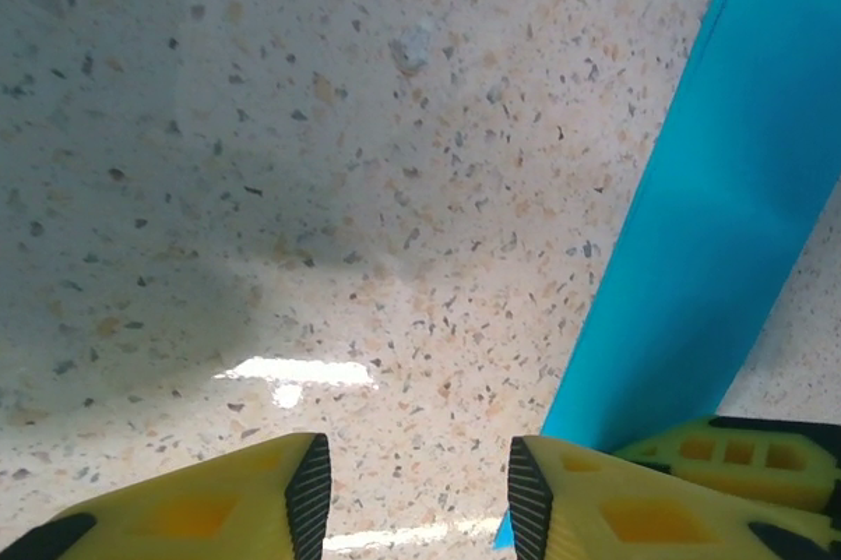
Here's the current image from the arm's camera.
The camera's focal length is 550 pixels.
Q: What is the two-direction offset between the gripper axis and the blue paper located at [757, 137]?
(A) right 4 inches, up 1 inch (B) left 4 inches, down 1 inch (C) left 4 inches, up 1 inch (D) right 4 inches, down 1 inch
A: A
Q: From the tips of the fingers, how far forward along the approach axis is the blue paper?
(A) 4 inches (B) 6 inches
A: A
